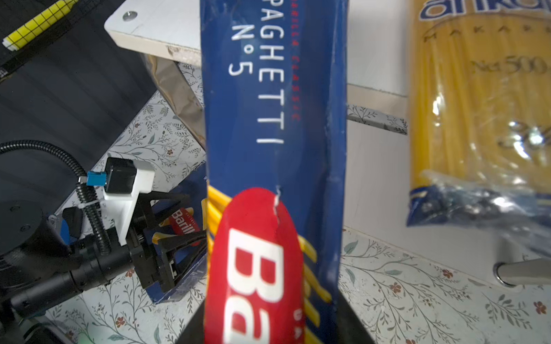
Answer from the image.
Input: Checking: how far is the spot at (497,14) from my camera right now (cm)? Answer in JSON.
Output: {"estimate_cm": 11.5}
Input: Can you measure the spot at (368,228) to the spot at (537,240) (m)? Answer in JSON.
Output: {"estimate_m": 0.300}
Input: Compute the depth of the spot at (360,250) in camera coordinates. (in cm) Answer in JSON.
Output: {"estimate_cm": 42.4}
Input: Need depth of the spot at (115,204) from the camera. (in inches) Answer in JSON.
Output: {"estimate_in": 10.7}
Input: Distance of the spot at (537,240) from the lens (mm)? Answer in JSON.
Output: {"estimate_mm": 86}
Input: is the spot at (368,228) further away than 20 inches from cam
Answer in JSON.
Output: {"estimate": false}
